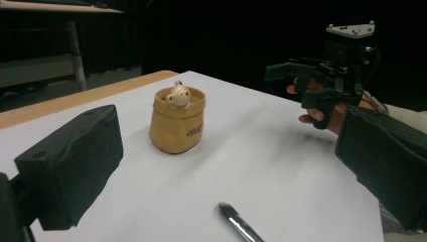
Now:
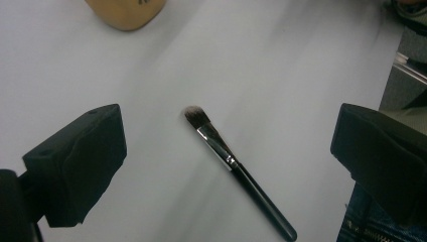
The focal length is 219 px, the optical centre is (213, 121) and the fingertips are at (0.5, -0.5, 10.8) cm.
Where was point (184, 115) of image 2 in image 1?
[218, 206]
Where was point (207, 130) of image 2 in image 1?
[238, 219]
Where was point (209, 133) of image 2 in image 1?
[240, 222]
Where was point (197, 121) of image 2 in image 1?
[228, 211]
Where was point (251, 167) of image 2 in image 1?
out of view
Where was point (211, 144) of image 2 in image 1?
[243, 230]
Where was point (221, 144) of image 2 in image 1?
[250, 231]
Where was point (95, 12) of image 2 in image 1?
[152, 142]
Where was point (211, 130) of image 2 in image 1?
[241, 220]
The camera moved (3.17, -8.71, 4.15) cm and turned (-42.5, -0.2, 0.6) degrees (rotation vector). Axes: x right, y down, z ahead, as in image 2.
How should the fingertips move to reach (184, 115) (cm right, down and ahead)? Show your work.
Match in image 1: (218, 206)
Lens distortion: small
Without the rotation = (218, 206) rotated by (42.5, 0.2, -0.6) degrees = (219, 36)
Disparity in y = 36 - 115 = -79 px
Pixels from centre = 36 - 121 = -85 px
Depth = (focal length * move down - pixels from centre * move ahead) / disparity = (219 * (-8.71) - (-85) * 4.15) / (-79) = (-1907.49 - (-352.75)) / (-79) = -1554.74 / (-79) = 19.7 cm
Right of the camera = (x - centre x) * depth / focal length = (184 - 213) * 19.7 / 219 = -2.6 cm
Down from the camera = (y - centre y) * depth / focal length = (115 - 121) * 19.7 / 219 = -0.5 cm
Offset = (right, down, depth) - fingertips = (-2.6, -0.5, 19.7) - (0.5, -0.5, 10.8) = (-3.1, 0.0, 8.9) cm
Would the fingertips close on that exact spot? no
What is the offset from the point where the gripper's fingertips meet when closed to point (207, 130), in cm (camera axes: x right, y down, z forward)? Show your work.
Match in image 1: (238, 219)
Lens distortion: small
Without the rotation = (238, 219) rotated by (42.5, 0.2, -0.6) degrees = (238, 48)
Disparity in y = 48 - 130 = -82 px
Pixels from centre = 48 - 121 = -73 px
Depth = (focal length * move down - pixels from centre * move ahead) / disparity = (219 * (-8.71) - (-73) * 4.15) / (-82) = (-1907.49 - (-302.95)) / (-82) = -1604.54 / (-82) = 19.6 cm
Right of the camera = (x - centre x) * depth / focal length = (207 - 213) * 19.6 / 219 = -0.5 cm
Down from the camera = (y - centre y) * depth / focal length = (130 - 121) * 19.6 / 219 = 0.8 cm
Offset = (right, down, depth) - fingertips = (-0.5, 0.8, 19.6) - (0.5, -0.5, 10.8) = (-1.0, 1.3, 8.8) cm
Would the fingertips close on that exact spot? no
